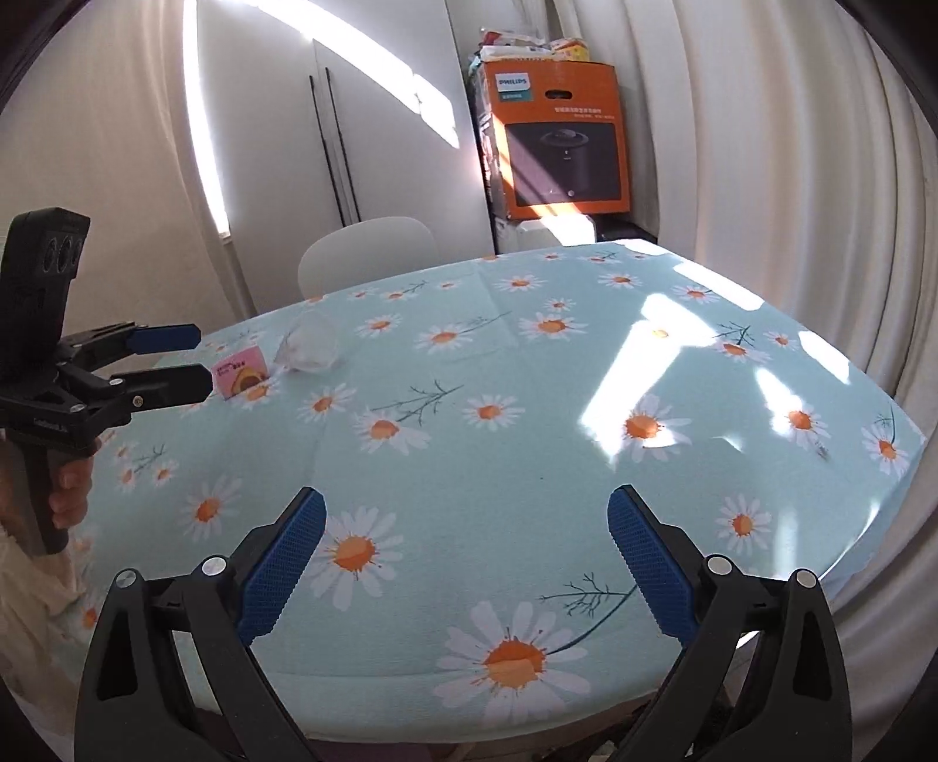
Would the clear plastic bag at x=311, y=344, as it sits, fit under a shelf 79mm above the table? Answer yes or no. Yes
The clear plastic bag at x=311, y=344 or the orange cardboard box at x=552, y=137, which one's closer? clear plastic bag
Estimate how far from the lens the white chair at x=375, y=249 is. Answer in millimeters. 903
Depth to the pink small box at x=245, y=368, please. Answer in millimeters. 340
